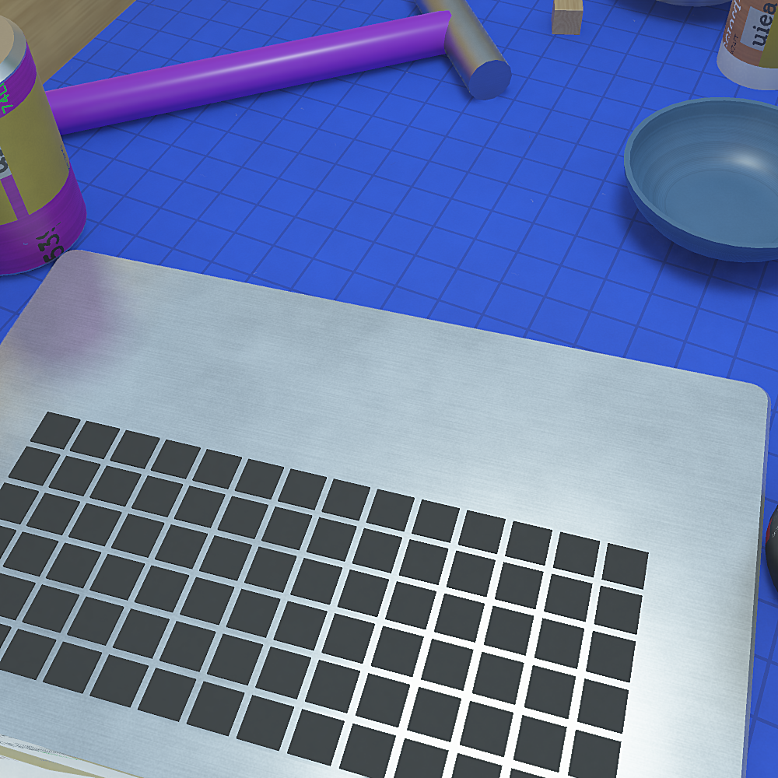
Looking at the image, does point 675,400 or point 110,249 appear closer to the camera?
point 675,400

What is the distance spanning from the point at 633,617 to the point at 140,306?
0.267m

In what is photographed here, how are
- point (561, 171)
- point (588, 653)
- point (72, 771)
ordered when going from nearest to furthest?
1. point (72, 771)
2. point (588, 653)
3. point (561, 171)

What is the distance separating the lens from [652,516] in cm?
39.7

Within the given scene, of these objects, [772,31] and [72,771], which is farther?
[772,31]

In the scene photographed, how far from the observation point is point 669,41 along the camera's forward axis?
0.613 meters

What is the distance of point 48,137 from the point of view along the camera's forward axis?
46.9 cm

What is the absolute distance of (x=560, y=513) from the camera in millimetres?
398

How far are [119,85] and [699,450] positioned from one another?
14.75 inches

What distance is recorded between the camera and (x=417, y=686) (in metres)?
0.357

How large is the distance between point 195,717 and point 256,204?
0.928ft

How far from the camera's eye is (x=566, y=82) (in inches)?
23.25

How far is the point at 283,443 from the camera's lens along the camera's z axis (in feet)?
1.386

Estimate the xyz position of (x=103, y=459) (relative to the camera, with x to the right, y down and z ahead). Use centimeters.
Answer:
(-12.2, 3.0, 42.0)

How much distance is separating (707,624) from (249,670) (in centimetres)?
17.1

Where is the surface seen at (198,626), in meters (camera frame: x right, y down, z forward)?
(-0.072, 0.090, 0.372)

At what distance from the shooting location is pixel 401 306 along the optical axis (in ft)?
1.590
